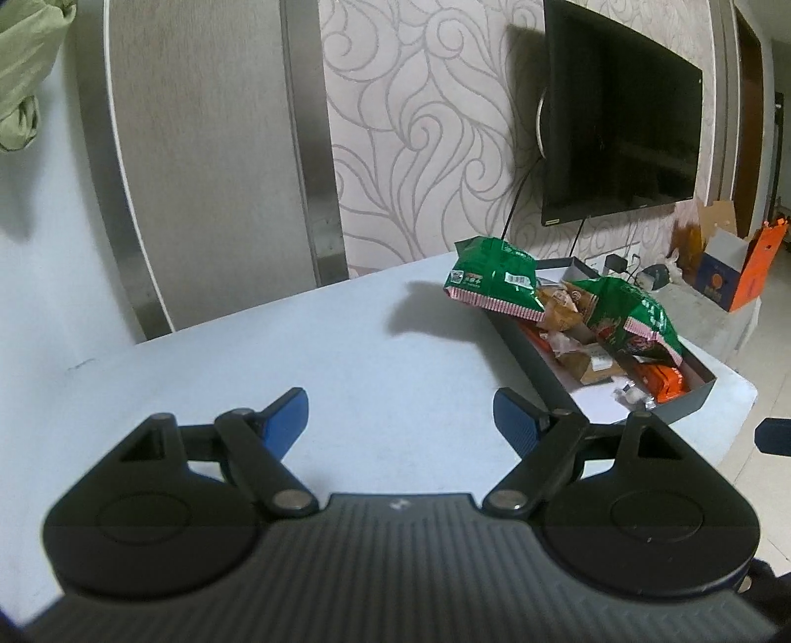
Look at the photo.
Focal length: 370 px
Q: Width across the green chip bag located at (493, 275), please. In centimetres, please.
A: Just about 8.9 centimeters.
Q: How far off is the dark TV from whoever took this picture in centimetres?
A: 70.3 centimeters from the camera.
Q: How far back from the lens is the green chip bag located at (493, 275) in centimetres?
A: 36.3 centimeters, roughly.
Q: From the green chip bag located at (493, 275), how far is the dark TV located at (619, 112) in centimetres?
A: Around 72.1 centimeters, point to point.
